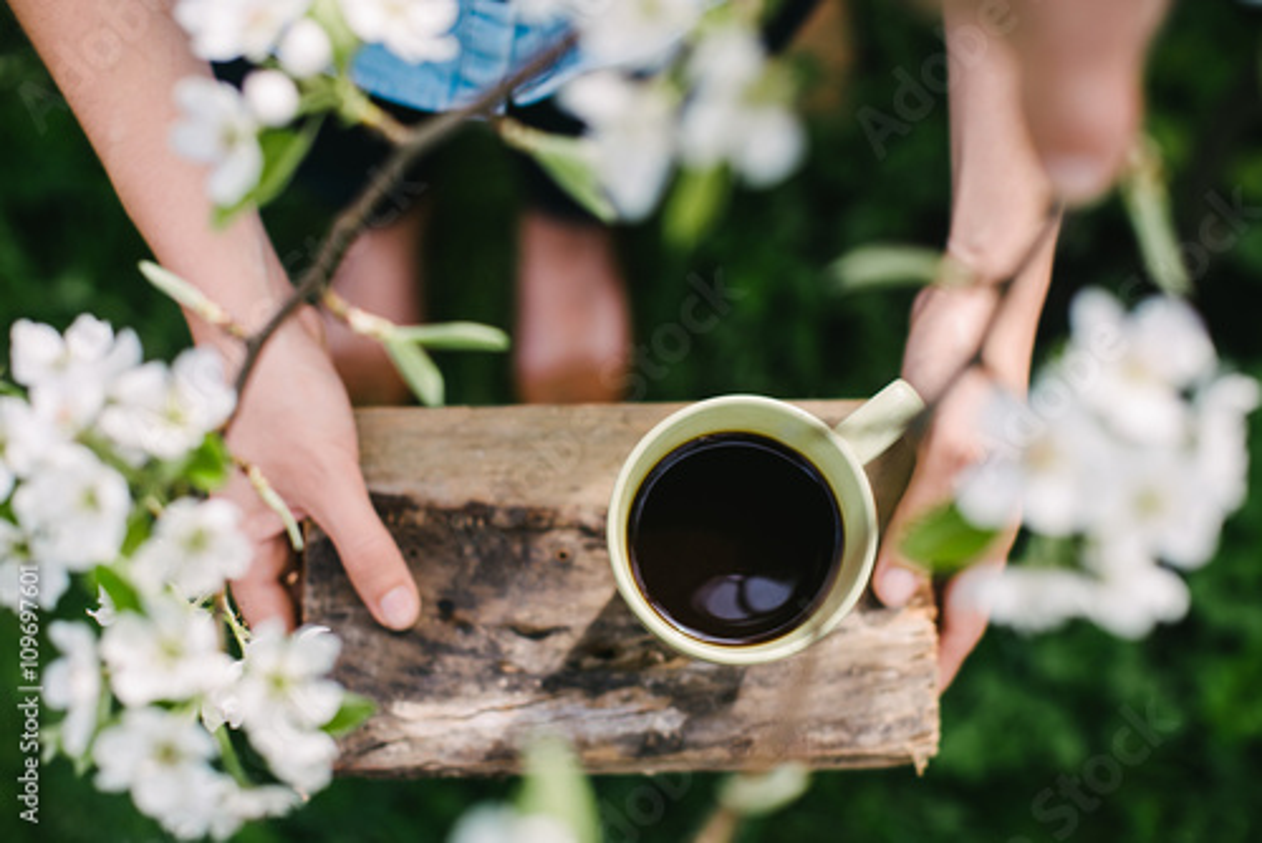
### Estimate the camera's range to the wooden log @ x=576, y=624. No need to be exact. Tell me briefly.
It's about 50 cm away.

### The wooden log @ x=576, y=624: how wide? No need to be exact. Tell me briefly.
14 cm, roughly.

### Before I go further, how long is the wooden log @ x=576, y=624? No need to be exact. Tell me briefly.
Estimated 23 cm.

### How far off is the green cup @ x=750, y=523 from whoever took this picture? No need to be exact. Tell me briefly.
Around 51 cm.

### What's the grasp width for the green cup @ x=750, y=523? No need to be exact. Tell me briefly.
Roughly 9 cm.

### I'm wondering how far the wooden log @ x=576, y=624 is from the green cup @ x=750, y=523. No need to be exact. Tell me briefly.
7 cm or so.

